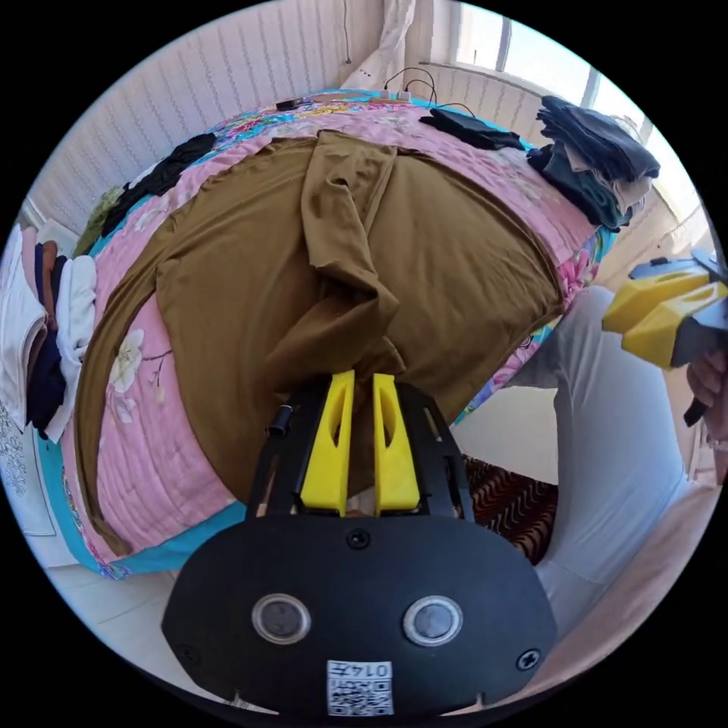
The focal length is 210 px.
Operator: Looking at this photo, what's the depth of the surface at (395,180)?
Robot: 9.0 in
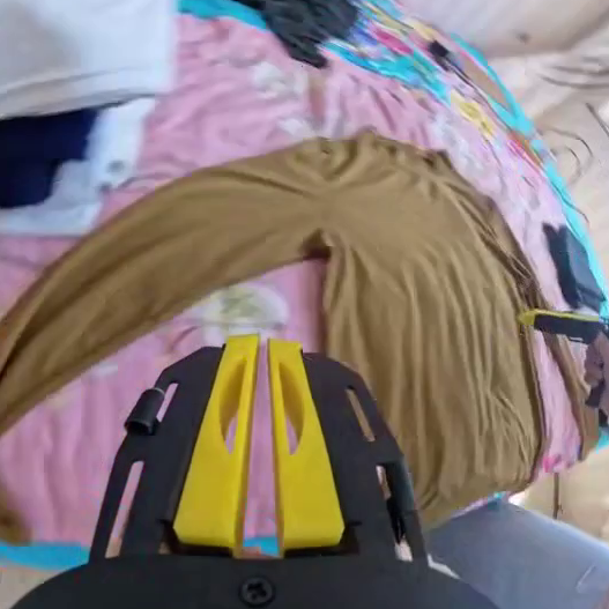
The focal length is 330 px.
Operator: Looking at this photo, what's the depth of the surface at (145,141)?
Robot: 13.5 in
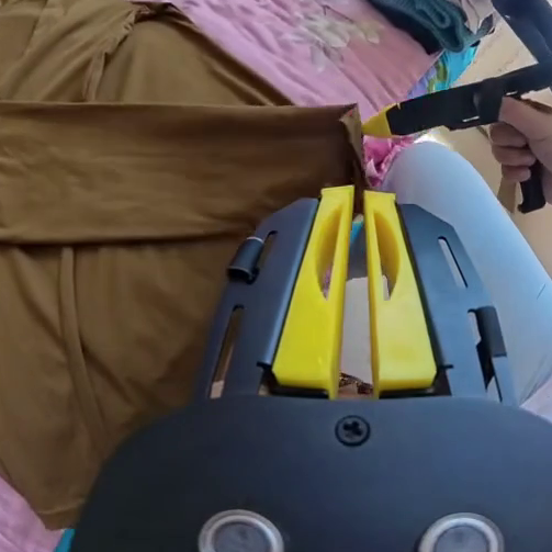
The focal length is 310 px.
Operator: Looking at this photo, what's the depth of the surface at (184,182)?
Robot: 10.8 in
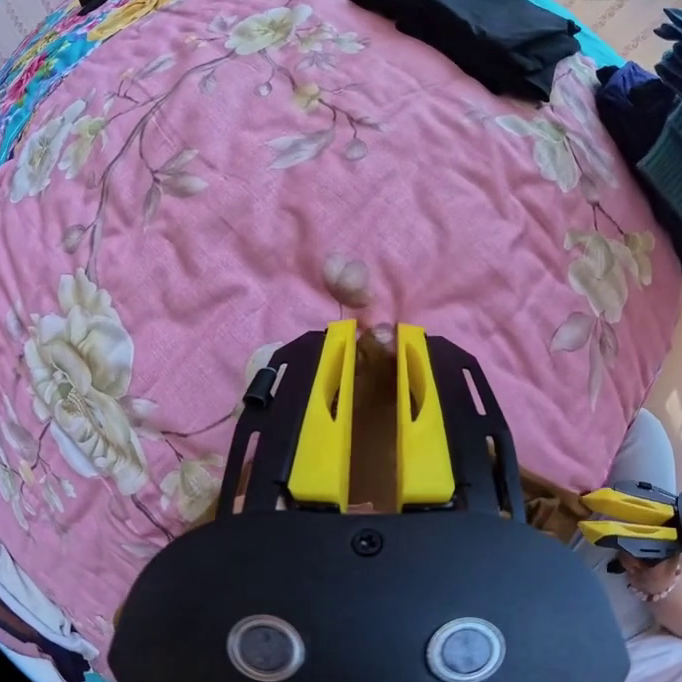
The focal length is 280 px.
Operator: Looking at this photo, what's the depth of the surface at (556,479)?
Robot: 7.1 in
